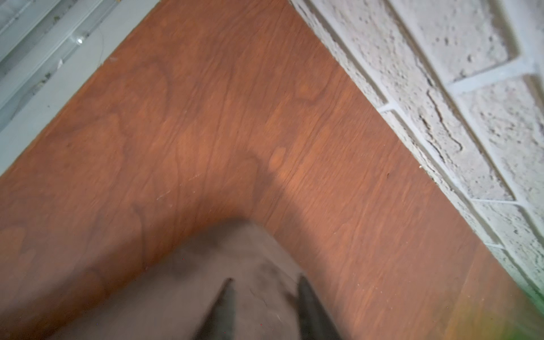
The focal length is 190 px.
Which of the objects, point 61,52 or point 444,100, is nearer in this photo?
point 61,52

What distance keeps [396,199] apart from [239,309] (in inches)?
8.80

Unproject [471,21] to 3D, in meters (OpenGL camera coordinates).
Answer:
(0.148, 0.104, -0.139)

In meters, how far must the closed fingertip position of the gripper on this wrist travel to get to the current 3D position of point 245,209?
0.089

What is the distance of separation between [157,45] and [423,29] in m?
0.217

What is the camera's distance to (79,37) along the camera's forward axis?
0.143 m

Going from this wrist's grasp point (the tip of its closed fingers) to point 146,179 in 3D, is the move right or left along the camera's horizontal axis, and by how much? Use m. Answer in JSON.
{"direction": "left", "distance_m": 0.095}

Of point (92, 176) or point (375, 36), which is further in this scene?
point (375, 36)

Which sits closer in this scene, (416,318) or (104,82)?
(104,82)

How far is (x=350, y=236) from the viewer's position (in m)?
0.222

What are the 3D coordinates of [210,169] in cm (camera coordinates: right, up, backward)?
(-5.0, 0.5, -16.8)

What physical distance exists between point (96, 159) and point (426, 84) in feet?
0.977

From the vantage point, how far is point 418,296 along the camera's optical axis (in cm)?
26.5

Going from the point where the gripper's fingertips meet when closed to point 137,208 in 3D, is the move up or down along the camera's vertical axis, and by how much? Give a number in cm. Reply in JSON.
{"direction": "up", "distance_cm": 2.7}

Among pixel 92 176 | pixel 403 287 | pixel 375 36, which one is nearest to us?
pixel 92 176

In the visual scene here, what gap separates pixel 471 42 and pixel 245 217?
0.224 metres

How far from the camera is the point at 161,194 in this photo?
156 mm

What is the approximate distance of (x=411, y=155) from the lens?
0.848ft

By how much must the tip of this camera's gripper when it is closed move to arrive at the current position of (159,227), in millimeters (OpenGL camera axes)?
(-87, 12, -61)

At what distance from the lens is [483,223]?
0.287 metres

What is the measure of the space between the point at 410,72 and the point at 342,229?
0.164 metres

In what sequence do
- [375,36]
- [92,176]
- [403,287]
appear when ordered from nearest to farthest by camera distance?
[92,176]
[375,36]
[403,287]

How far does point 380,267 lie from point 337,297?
6.9 centimetres

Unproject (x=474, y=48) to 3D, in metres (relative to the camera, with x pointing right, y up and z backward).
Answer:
(0.162, 0.093, -0.149)

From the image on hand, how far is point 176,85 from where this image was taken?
0.519 feet

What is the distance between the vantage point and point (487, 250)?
32.0 centimetres

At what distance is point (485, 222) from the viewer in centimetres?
28.4
